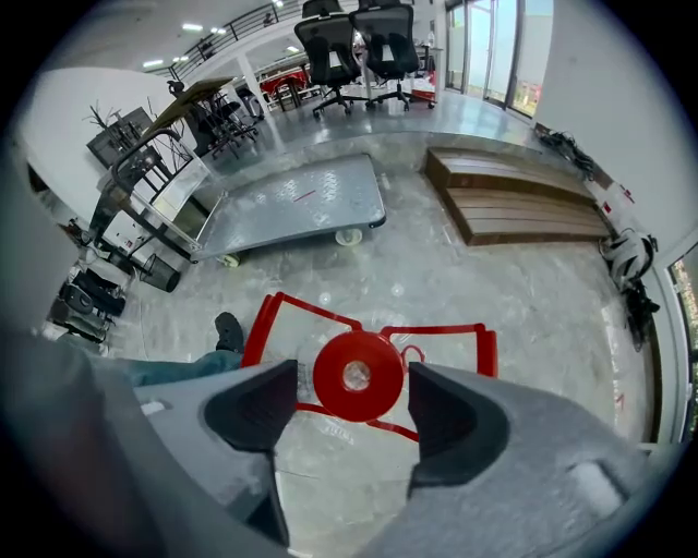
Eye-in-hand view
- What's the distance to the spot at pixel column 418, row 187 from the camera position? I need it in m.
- Maybe 0.878 m.
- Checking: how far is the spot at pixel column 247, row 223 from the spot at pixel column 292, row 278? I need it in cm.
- Estimated: 34.6 cm.
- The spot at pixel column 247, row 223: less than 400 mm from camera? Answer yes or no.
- No
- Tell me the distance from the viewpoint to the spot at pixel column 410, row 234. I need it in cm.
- That's 74.5 cm.
